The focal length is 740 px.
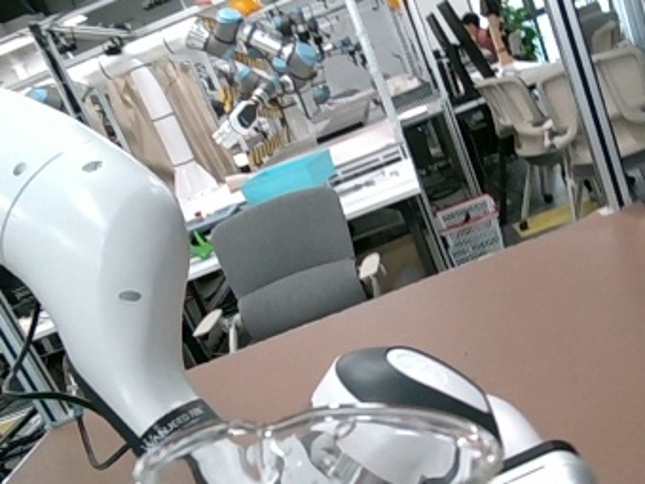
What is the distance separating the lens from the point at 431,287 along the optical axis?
1328 mm

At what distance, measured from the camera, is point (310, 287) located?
7.327ft

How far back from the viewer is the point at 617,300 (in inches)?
37.69

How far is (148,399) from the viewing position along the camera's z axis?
1.427 feet

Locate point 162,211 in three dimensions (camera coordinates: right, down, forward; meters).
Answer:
(-0.096, -0.018, 0.464)

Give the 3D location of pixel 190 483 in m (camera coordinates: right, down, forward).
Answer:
(-0.020, 0.037, 0.113)

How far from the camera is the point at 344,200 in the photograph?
263.9cm

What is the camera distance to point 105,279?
43.7 centimetres

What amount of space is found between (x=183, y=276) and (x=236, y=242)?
1939 mm

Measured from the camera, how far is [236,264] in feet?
7.822

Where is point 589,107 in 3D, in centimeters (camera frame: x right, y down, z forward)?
(46.5, -23.5, 125.6)

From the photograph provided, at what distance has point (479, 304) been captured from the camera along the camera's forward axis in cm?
115.1

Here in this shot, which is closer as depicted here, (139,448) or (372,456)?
(372,456)

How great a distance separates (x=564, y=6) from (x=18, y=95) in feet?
3.194

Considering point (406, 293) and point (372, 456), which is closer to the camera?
point (372, 456)

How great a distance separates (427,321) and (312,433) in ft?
3.476

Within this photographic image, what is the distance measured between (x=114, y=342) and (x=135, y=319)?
0.057 feet

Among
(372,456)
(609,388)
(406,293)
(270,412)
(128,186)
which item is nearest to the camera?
(372,456)

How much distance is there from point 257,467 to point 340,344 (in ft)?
3.708

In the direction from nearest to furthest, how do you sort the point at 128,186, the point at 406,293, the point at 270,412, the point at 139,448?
1. the point at 139,448
2. the point at 128,186
3. the point at 270,412
4. the point at 406,293

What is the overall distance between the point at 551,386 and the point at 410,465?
2.468ft

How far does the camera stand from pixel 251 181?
2771 millimetres

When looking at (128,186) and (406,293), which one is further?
(406,293)
